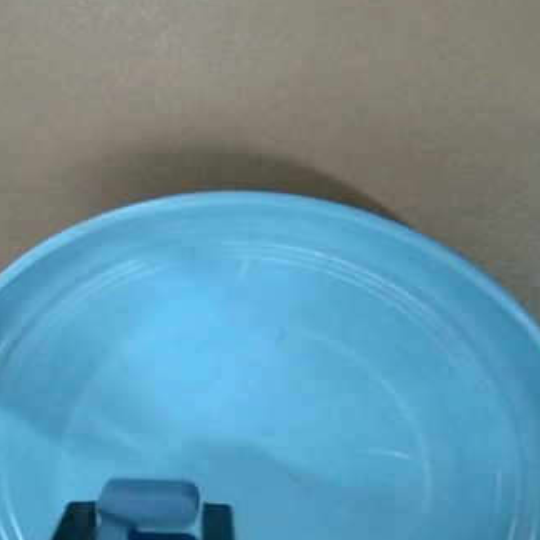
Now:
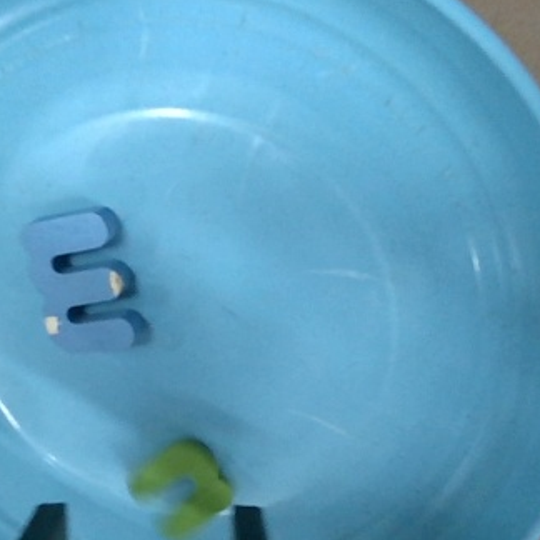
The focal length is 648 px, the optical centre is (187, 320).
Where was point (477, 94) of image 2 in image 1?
[512, 344]
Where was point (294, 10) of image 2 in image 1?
[372, 264]
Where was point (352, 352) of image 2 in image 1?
[391, 512]
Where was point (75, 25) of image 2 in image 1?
[190, 253]
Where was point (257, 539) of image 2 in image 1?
on the gripper
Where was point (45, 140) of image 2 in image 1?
[150, 332]
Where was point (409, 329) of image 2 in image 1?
[440, 497]
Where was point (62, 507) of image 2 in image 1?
on the gripper
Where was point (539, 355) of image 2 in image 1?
out of view
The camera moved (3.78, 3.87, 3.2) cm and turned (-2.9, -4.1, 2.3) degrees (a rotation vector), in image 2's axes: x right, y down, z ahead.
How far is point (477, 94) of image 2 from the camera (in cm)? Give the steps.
Same point in image 1: (512, 344)
Lens distortion: small
With the camera's turn undone = (512, 344) rotated by (2.9, 4.1, -2.3) degrees = (572, 297)
Disparity in y = 297 - 94 = 203 px
Pixels from centre = 297 - 320 = -23 px
Depth = (focal length · move down - pixels from centre · move ahead) / disparity = (648 · 3.87 - (-23) · 3.2) / 203 = (2507.76 - (-73.6)) / 203 = 2581.36 / 203 = 12.7 cm
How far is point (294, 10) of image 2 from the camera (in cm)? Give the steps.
Same point in image 1: (372, 264)
Lens distortion: small
With the camera's turn undone = (372, 264) rotated by (2.9, 4.1, -2.3) degrees = (421, 220)
Disparity in y = 220 - 10 = 210 px
Pixels from centre = 220 - 320 = -100 px
Depth = (focal length · move down - pixels from centre · move ahead) / disparity = (648 · 3.87 - (-100) · 3.2) / 210 = (2507.76 - (-320)) / 210 = 2827.76 / 210 = 13.5 cm
